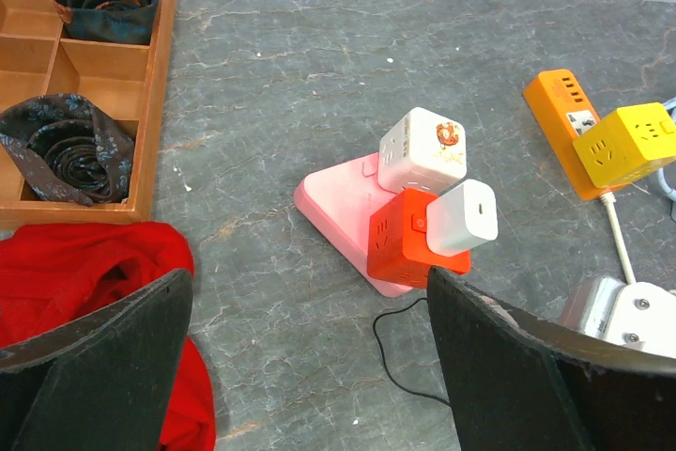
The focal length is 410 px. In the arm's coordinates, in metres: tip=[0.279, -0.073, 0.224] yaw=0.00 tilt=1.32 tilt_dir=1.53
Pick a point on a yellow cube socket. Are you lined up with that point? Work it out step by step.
Yellow cube socket: at (634, 141)
Where the gripper would land, going straight down: (274, 354)
Error right in the picture ~ 0.324 m
Error up in the picture ~ 0.180 m
Picture right, in the arm's axes = (cos(yaw), sin(yaw)) = (cos(0.00), sin(0.00)) = (1.000, 0.000)
Picture up, in the arm's axes = (-sin(yaw), cos(yaw)) = (0.000, 1.000)
Move = error right * picture right + error up * picture up = 0.324 * (1.000, 0.000) + 0.180 * (0.000, 1.000) = (0.324, 0.180) m
Goal = tip + move = (0.279, -0.073) + (0.324, 0.180) = (0.603, 0.107) m
Distance to move = sqrt(0.324**2 + 0.180**2) = 0.371 m
Lined up (within 0.02 m)? 0.371 >= 0.02, so no
